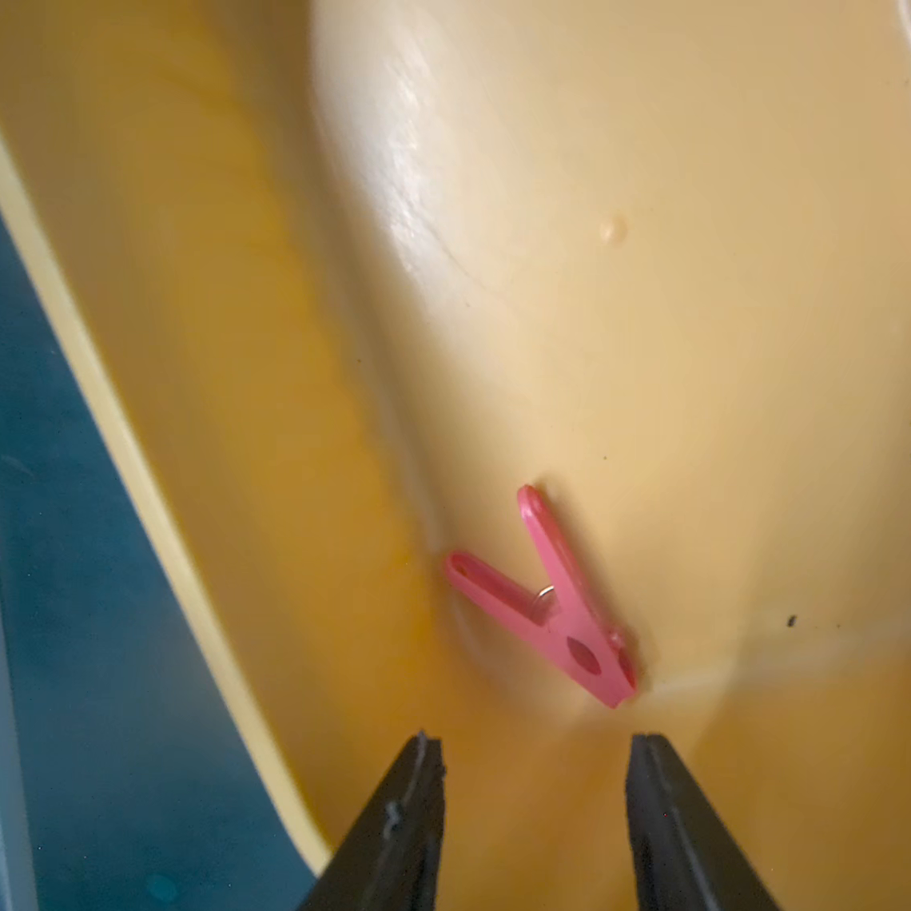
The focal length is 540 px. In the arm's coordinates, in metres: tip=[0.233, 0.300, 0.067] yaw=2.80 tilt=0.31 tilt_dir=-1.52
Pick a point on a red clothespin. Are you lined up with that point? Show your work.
Red clothespin: pixel (557, 617)
Spot straight below the gripper: (555, 644)
Offset right in the image ~ 0.000 m
Offset up in the image ~ 0.006 m
Image right, in the arm's axes = (cos(yaw), sin(yaw)) = (cos(2.80), sin(2.80)) = (-0.942, 0.335)
Image up, in the arm's axes = (-sin(yaw), cos(yaw)) = (-0.335, -0.942)
Move = offset right * image right + offset up * image up = 0.000 * (-0.942, 0.335) + 0.006 * (-0.335, -0.942) = (-0.002, -0.006) m
Goal = tip + move = (0.233, 0.300) + (-0.002, -0.006) = (0.231, 0.294) m
Distance to move = sqrt((-0.002)**2 + (-0.006)**2) = 0.006 m
Lined up (within 0.02 m)? 0.006 < 0.02, so yes
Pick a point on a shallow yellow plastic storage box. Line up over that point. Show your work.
Shallow yellow plastic storage box: pixel (829, 281)
Spot straight below the gripper: (555, 644)
Offset right in the image ~ 0.060 m
Offset up in the image ~ 0.085 m
Image right, in the arm's axes = (cos(yaw), sin(yaw)) = (cos(2.80), sin(2.80)) = (-0.942, 0.335)
Image up, in the arm's axes = (-sin(yaw), cos(yaw)) = (-0.335, -0.942)
Move = offset right * image right + offset up * image up = 0.060 * (-0.942, 0.335) + 0.085 * (-0.335, -0.942) = (-0.085, -0.060) m
Goal = tip + move = (0.233, 0.300) + (-0.085, -0.060) = (0.148, 0.240) m
Distance to move = sqrt((-0.085)**2 + (-0.060)**2) = 0.104 m
Already lined up (within 0.02 m)? 0.104 >= 0.02, so no
